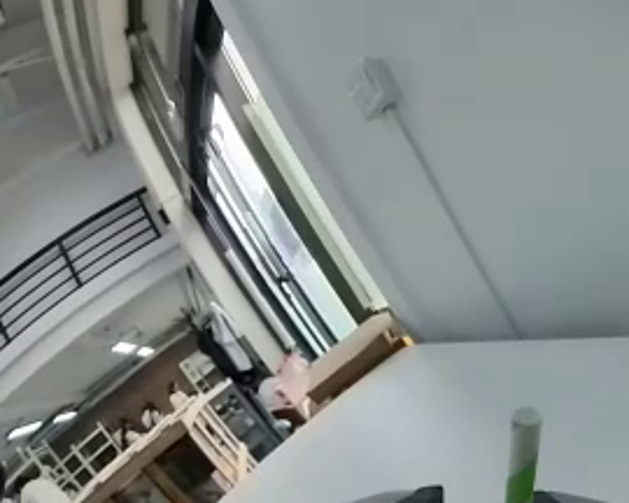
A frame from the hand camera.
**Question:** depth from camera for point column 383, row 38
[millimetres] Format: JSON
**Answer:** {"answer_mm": 584}

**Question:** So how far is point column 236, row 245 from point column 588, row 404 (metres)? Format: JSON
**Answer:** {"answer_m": 3.392}

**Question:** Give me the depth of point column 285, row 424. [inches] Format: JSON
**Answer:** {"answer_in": 131.7}

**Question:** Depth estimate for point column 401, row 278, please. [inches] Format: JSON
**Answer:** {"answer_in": 32.9}

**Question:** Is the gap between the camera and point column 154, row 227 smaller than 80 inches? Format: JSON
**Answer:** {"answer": false}

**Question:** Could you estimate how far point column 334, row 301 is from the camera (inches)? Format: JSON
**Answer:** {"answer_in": 86.0}

